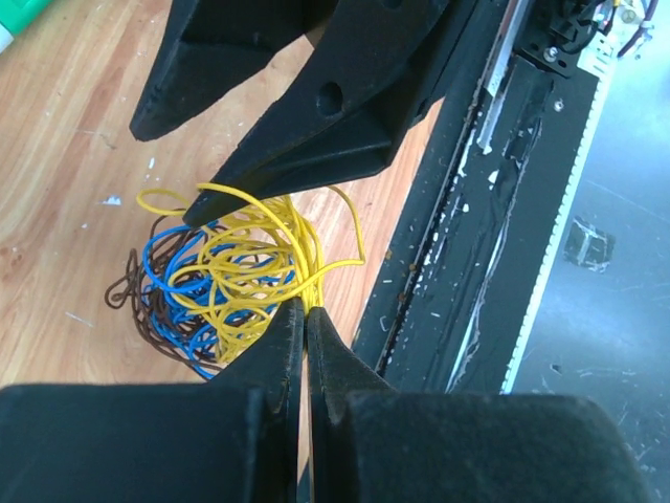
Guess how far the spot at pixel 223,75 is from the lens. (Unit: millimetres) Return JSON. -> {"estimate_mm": 166}
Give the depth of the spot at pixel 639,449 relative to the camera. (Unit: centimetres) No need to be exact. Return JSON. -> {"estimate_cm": 48}
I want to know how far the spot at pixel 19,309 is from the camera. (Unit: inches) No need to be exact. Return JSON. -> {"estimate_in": 12}
